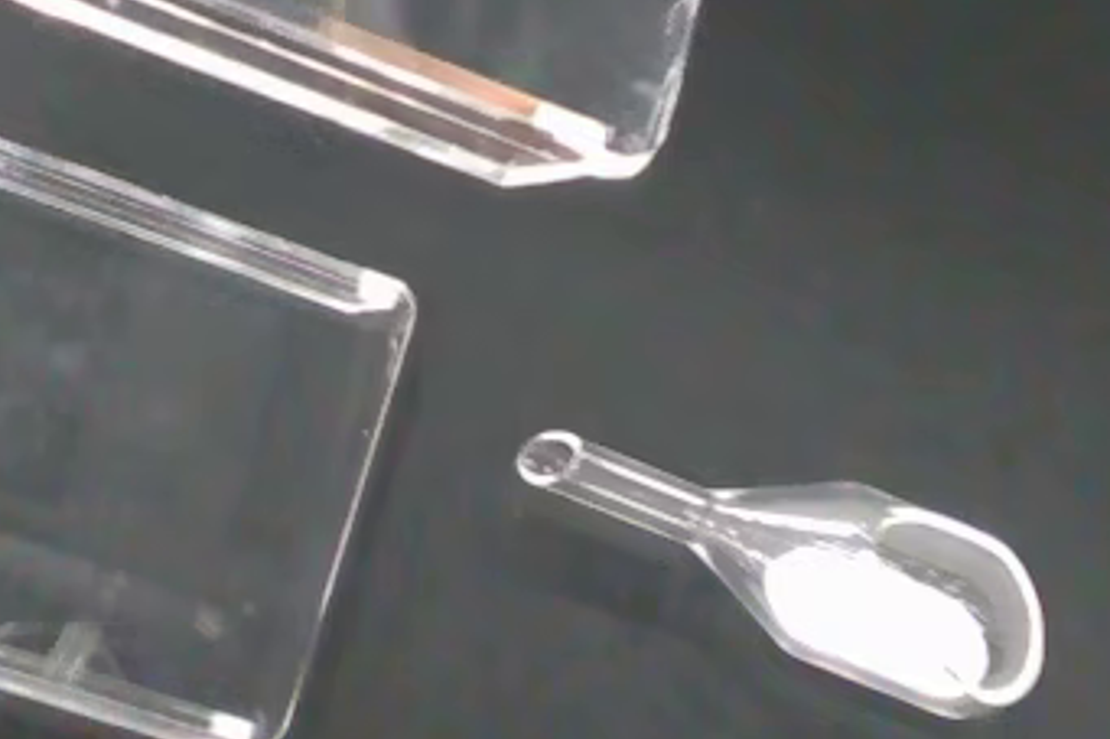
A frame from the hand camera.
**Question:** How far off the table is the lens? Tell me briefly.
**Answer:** The camera is at 33.4 cm.

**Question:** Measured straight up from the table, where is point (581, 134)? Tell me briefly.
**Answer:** Its height is 18.2 cm.

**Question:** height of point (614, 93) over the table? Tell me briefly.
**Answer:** It's 18.3 cm up.

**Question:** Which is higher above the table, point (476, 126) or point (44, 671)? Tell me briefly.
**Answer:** It's point (476, 126).

